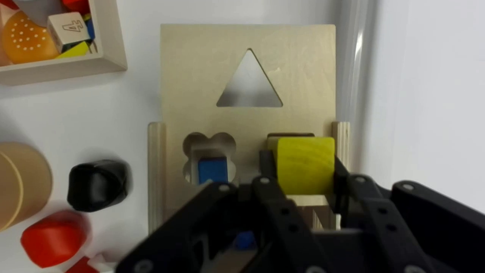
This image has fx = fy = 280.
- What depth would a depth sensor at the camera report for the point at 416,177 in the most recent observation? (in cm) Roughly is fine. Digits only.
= 22
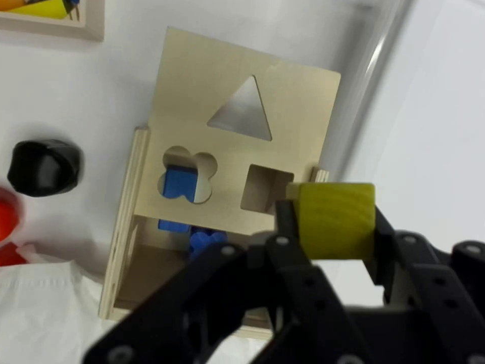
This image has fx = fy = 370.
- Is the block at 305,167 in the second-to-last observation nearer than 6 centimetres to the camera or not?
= No.
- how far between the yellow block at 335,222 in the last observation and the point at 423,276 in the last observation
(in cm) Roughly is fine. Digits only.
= 5
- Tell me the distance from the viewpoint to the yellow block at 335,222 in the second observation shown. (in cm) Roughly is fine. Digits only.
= 14
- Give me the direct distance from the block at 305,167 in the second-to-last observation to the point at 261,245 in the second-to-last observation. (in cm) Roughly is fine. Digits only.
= 5
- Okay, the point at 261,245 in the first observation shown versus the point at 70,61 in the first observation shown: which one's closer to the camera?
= point at 261,245 in the first observation shown
